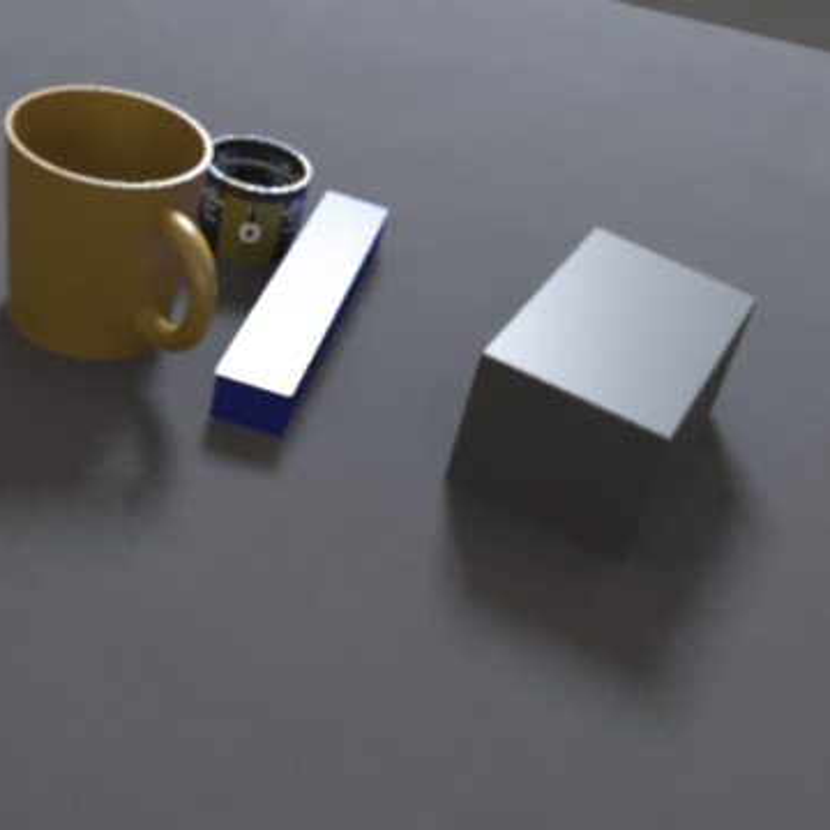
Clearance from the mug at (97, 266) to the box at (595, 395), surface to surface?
10cm
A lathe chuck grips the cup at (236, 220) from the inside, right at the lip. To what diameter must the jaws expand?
4cm
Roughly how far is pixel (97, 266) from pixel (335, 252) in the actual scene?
12cm
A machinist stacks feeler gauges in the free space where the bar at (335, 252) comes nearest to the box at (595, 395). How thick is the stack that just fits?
6cm
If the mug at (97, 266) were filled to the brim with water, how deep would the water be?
7cm
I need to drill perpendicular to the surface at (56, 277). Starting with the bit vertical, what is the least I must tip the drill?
86 degrees
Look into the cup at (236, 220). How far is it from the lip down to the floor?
3cm
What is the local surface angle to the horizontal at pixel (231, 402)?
90 degrees
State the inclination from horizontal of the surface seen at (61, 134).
86 degrees
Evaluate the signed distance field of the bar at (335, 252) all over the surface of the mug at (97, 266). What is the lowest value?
1cm
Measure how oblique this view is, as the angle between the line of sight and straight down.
54 degrees
